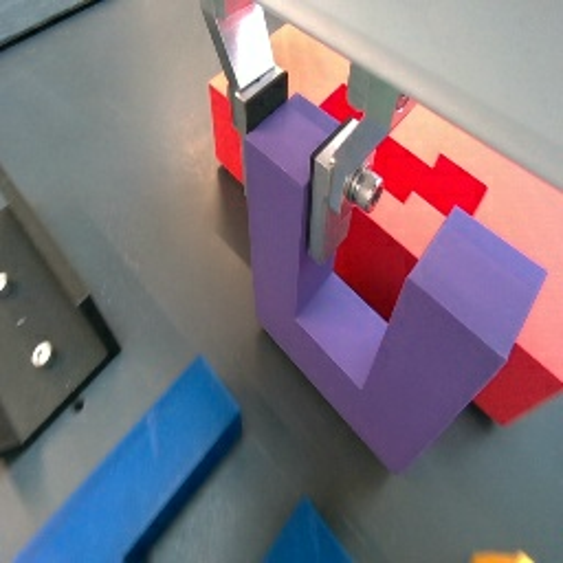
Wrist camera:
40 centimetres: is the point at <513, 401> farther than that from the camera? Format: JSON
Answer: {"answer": false}
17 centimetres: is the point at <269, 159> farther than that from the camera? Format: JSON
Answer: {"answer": false}
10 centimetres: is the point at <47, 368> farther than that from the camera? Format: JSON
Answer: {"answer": true}
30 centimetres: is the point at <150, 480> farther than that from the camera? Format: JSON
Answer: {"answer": false}
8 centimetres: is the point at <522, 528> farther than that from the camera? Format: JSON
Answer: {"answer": true}
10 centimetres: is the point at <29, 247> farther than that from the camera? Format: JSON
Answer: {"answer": true}
